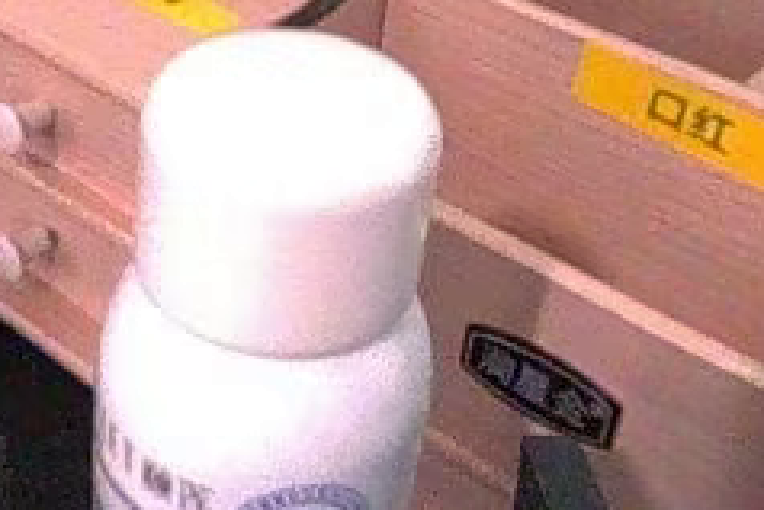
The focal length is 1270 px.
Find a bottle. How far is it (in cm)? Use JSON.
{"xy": [264, 351], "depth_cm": 14.6}
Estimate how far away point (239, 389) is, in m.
0.15
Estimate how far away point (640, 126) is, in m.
0.25
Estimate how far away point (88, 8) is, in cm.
30.0
